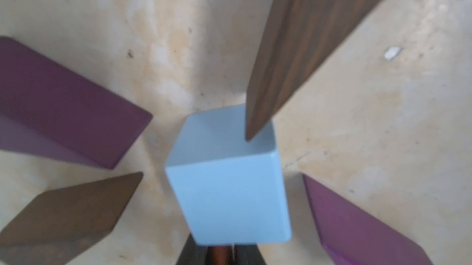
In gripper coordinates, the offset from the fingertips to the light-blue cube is 0.1 in to the right, 2.0 in up and 0.8 in back.
